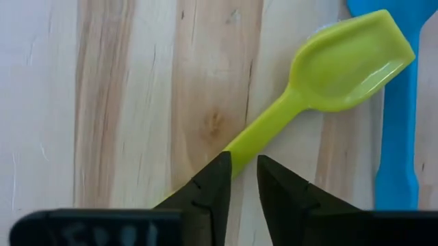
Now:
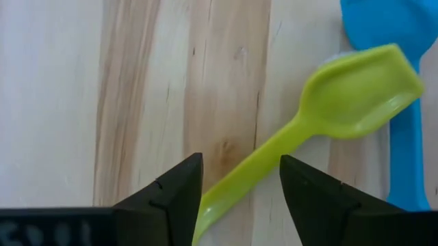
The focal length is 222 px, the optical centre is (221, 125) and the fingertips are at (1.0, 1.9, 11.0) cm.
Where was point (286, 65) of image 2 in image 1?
[282, 31]
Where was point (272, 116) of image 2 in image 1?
[265, 87]
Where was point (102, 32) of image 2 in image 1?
out of view
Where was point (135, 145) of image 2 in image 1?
[118, 114]
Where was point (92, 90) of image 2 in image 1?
[69, 51]
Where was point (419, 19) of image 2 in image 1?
out of view
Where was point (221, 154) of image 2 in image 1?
[211, 126]
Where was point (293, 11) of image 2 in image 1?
out of view
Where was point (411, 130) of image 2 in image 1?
[405, 96]
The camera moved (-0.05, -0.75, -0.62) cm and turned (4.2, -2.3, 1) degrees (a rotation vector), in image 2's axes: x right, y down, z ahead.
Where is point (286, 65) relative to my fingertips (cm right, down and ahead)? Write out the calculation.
Match in image 1: (282, 31)
Lens distortion: small
With the camera's turn undone = (282, 31) rotated by (-4.2, 2.3, -1) degrees = (288, 48)
Disparity in y = 48 - 65 = -17 px
Pixels from centre = 48 - 125 = -77 px
Depth = (focal length * move down - pixels from centre * move ahead) / disparity = (222 * (-0.75) - (-77) * (-0.62)) / (-17) = (-166.5 - 47.74) / (-17) = -214.24 / (-17) = 12.6 cm
Right of the camera = (x - centre x) * depth / focal length = (286 - 221) * 12.6 / 222 = 3.7 cm
Down from the camera = (y - centre y) * depth / focal length = (65 - 125) * 12.6 / 222 = -3.4 cm
From the fingertips = (right, down, depth) - fingertips = (3.7, -3.4, 12.6) - (1.0, 1.9, 11.0) = (2.7, -5.3, 1.6) cm
Would closing now pinch that exact spot? no
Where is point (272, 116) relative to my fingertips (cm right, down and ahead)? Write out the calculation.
Match in image 1: (265, 87)
Lens distortion: small
With the camera's turn undone = (265, 87) rotated by (-4.2, 2.3, -1) degrees = (273, 102)
Disparity in y = 102 - 116 = -14 px
Pixels from centre = 102 - 125 = -23 px
Depth = (focal length * move down - pixels from centre * move ahead) / disparity = (222 * (-0.75) - (-23) * (-0.62)) / (-14) = (-166.5 - 14.26) / (-14) = -180.76 / (-14) = 12.9 cm
Right of the camera = (x - centre x) * depth / focal length = (272 - 221) * 12.9 / 222 = 3.0 cm
Down from the camera = (y - centre y) * depth / focal length = (116 - 125) * 12.9 / 222 = -0.5 cm
From the fingertips = (right, down, depth) - fingertips = (3.0, -0.5, 12.9) - (1.0, 1.9, 11.0) = (2.0, -2.4, 1.9) cm
Would closing now pinch that exact spot? no
